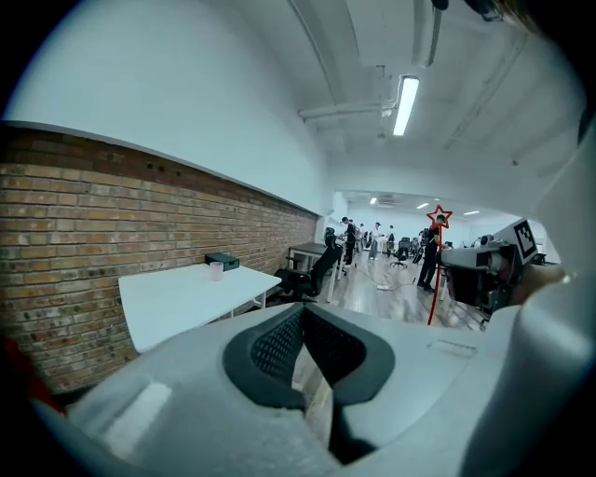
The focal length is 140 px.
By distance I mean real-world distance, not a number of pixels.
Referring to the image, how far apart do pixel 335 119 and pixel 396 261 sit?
530.8 cm

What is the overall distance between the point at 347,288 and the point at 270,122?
2.936 m

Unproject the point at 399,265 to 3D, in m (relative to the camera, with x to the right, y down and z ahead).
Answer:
(3.935, 1.108, 4.785)

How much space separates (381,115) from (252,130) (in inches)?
72.30

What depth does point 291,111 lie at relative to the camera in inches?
59.77

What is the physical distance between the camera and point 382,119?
1.791 meters

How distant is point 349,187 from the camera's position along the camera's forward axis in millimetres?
3188

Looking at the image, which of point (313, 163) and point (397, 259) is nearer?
point (313, 163)

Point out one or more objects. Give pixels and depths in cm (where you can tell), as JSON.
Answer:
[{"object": "star stick", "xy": [438, 248]}, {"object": "cup", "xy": [216, 271], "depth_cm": 72.5}]

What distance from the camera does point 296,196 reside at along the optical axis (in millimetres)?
2009

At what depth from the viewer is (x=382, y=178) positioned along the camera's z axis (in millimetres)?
2844

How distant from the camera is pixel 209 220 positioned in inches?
38.88

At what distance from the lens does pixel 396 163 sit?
2.662 meters

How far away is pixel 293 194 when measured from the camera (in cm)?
191.8

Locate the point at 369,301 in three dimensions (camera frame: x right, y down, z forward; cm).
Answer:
(118.3, 109.9, 212.7)

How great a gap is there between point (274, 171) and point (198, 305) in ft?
4.551

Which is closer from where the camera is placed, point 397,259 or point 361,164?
point 361,164

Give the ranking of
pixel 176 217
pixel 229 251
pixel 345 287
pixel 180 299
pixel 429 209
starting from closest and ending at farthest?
pixel 180 299, pixel 176 217, pixel 229 251, pixel 345 287, pixel 429 209
